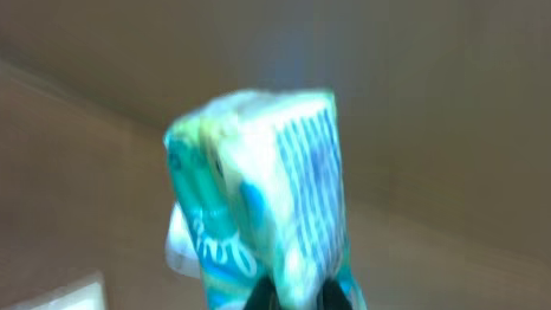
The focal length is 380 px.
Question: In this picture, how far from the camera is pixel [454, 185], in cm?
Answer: The z-distance from the camera to pixel [454, 185] is 43.0 centimeters.

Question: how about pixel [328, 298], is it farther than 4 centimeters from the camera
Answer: yes

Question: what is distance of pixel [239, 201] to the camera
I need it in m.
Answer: The camera sees pixel [239, 201] at a depth of 0.085 meters.

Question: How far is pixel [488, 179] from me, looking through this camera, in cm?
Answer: The distance between the lens and pixel [488, 179] is 40.4 centimeters.

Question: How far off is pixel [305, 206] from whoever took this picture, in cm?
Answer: The z-distance from the camera to pixel [305, 206] is 8.7 centimeters.

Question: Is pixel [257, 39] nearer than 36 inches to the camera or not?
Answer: yes

